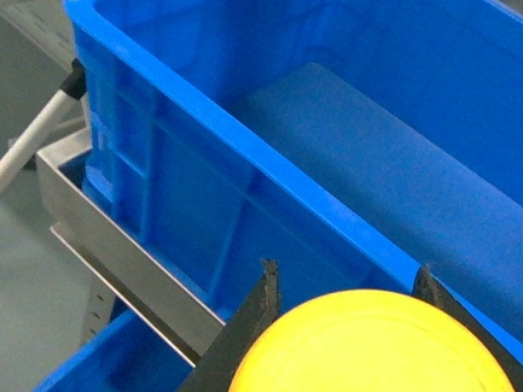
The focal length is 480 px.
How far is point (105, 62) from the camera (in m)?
0.249
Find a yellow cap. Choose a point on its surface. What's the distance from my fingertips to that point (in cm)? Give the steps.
Where the fingertips would meet: pixel (343, 285), depth ≈ 10.1 cm
Yellow cap: pixel (359, 373), depth ≈ 6.1 cm
Ahead = object depth - fingertip depth = 6.1 - 10.1 = -4.0 cm
Right of the fingertips ≈ -0.2 cm
Down from the fingertips ≈ 0.2 cm
Total distance = √(ahead² + right² + down²) = √((-4.0)² + (-0.2)² + 0.2²) = 4.0 cm
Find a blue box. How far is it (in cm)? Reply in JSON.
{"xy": [315, 104], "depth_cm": 51.0}
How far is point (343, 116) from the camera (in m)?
0.511
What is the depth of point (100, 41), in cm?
23.3
